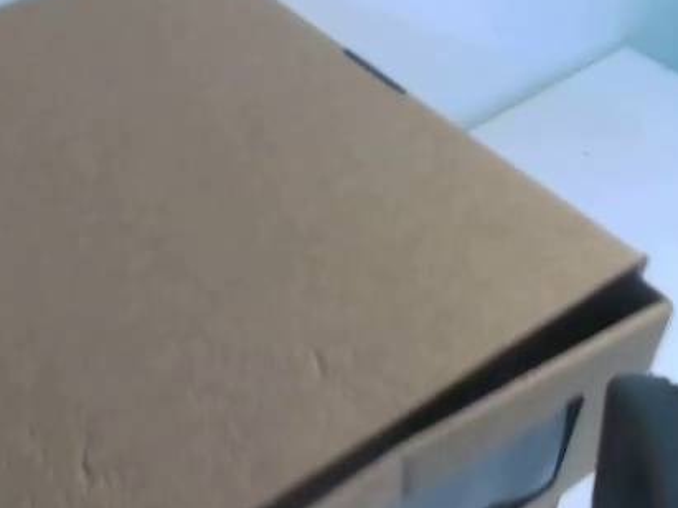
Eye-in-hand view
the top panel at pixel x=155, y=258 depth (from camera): 41.4 cm
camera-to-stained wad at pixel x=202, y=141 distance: not visible
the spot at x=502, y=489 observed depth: 43.5 cm
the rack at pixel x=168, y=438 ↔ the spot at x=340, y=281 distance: rack not found
